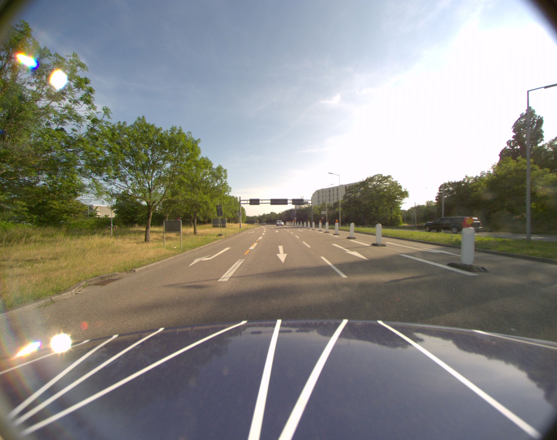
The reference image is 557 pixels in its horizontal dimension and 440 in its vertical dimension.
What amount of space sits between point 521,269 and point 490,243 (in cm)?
623

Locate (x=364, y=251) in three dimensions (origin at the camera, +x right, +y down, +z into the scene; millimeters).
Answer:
(4223, 1457, 9696)

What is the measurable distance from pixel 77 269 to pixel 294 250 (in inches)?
348

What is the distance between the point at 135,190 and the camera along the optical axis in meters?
15.0

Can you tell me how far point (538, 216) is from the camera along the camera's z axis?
2337cm

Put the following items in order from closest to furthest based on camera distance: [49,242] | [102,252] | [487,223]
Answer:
1. [102,252]
2. [49,242]
3. [487,223]

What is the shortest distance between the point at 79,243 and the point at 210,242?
27.2 feet

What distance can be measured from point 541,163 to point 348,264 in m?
50.8

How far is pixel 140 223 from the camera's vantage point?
131 ft

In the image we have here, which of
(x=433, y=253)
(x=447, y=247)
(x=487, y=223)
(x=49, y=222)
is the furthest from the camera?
(x=49, y=222)

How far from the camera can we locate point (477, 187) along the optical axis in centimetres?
3318

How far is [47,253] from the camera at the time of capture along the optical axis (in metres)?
9.68

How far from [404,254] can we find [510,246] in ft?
18.5

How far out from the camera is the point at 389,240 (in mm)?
14162

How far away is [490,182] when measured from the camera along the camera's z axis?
3032cm

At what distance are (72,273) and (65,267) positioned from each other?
5.94 ft

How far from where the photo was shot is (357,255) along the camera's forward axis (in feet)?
28.6

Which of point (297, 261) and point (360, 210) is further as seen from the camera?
point (360, 210)

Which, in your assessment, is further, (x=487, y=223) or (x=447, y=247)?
(x=487, y=223)

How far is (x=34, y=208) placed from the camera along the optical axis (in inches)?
947

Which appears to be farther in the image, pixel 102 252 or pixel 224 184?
pixel 224 184

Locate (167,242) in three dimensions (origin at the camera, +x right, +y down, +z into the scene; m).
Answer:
(-9.37, 1.72, 16.42)

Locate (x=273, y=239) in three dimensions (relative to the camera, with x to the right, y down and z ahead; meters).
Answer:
(-0.54, 1.54, 17.64)
